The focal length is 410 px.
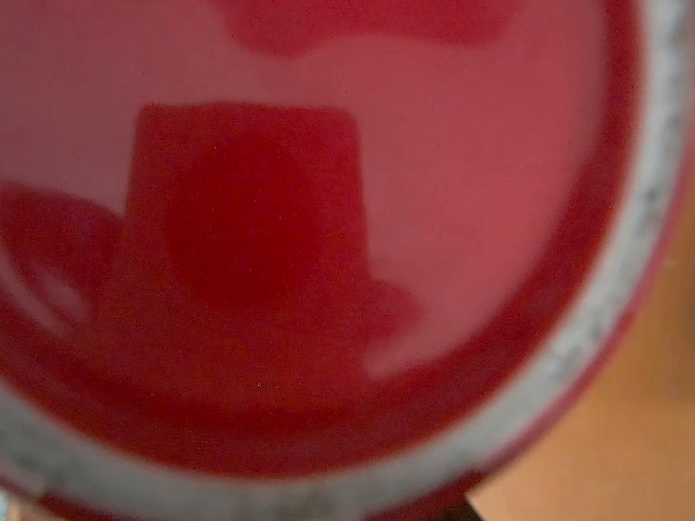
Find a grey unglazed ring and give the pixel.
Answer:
[209, 155]

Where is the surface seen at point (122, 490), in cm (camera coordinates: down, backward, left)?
(3.4, -6.3, 3.6)

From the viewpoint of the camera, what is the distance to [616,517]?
0.518 feet

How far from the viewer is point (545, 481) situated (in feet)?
0.489

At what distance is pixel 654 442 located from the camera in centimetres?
15.8

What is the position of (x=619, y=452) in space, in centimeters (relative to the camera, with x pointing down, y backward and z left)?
(5.9, -15.5, -8.8)

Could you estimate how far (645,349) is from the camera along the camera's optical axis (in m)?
0.152

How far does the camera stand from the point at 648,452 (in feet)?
0.517

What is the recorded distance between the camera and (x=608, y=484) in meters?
0.155

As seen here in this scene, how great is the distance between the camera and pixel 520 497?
5.80 inches

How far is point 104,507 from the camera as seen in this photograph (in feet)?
0.202

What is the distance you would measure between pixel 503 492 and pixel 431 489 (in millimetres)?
75
